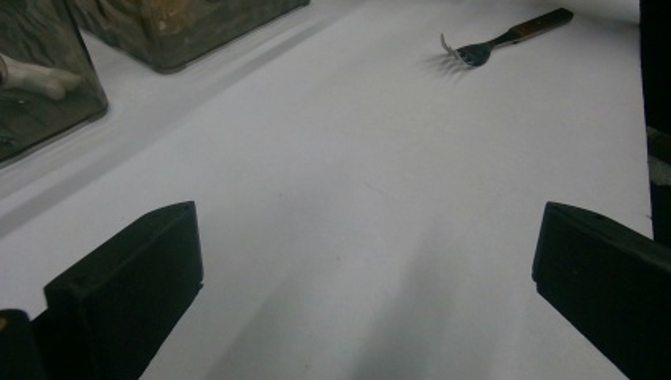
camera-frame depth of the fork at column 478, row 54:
10.3 inches
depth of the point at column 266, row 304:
5.0 inches
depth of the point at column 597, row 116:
9.3 inches
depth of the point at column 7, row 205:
5.3 inches
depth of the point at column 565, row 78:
10.4 inches
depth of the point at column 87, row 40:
8.2 inches
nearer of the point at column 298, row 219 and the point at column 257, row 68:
the point at column 298, row 219
